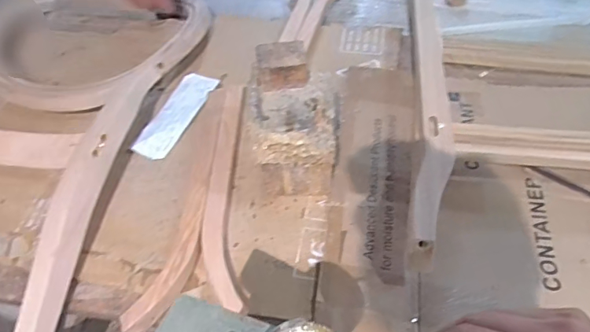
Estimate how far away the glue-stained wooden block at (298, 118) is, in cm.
68.6
